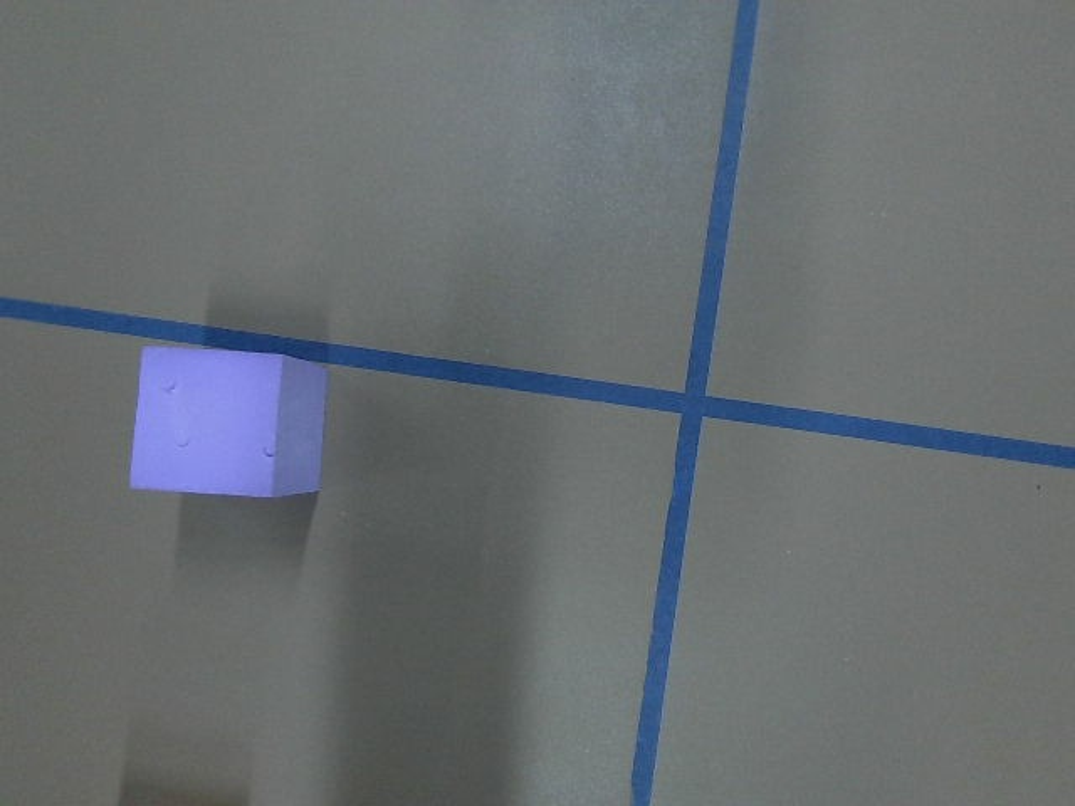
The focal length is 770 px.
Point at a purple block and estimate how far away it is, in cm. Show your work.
Location: (229, 423)
Edges: (136, 416), (321, 429)
Size in pixels = √((321 − 136)² + (429 − 416)²) = 185 px
Physical size ≈ 7.9 cm
Depth = focal length × physical size ÷ size in pixels = 770 × 7.9 ÷ 185 = 32.9 cm
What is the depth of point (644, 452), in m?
0.378
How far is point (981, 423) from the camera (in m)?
0.374
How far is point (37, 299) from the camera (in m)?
0.390
